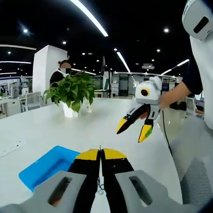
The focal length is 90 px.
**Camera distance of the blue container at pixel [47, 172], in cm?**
approximately 17.2 centimetres

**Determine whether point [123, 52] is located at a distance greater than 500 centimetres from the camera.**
no

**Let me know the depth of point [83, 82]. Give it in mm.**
approximately 621 millimetres

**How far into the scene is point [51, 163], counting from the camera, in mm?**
approximately 202 millimetres

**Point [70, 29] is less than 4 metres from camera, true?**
yes

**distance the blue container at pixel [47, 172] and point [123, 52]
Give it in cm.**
approximately 467.9 centimetres

